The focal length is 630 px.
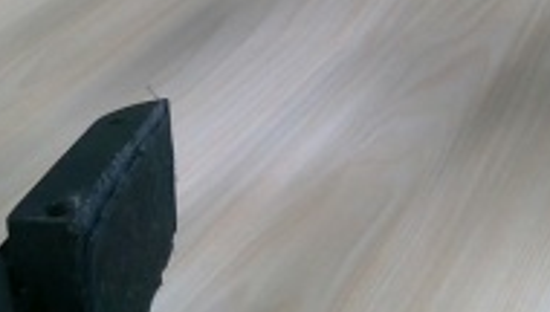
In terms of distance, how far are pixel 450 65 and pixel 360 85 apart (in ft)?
0.20

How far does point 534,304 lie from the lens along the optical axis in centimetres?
28.9

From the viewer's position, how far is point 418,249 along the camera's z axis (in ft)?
0.99

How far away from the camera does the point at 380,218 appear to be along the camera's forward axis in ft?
1.01

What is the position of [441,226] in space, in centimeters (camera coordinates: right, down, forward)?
(8.2, 3.5, 30.8)

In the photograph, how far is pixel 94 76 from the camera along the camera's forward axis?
1.137 ft

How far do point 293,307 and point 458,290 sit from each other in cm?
7.7

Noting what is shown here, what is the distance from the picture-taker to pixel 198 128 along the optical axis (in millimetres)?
332

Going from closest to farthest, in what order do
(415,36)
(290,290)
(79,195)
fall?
(79,195)
(290,290)
(415,36)

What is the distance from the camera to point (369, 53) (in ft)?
1.21

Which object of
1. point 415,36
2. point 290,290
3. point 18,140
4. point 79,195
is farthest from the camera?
point 415,36

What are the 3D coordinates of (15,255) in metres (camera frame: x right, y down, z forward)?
(-0.028, 0.011, 0.070)

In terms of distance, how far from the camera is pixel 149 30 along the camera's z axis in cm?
36.8

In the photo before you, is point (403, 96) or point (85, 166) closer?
point (85, 166)

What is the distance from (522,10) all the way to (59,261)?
1.296 feet

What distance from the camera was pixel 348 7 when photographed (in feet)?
1.28

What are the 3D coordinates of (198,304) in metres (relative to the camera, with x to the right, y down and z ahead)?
(-0.033, 0.064, 0.281)

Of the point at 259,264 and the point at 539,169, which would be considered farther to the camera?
the point at 539,169

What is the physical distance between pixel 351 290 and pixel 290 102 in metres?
0.11

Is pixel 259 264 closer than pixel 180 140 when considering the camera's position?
Yes

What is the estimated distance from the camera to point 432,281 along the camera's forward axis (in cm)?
29.3

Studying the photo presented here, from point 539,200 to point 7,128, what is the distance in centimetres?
27.4

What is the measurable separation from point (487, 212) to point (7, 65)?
0.27 m
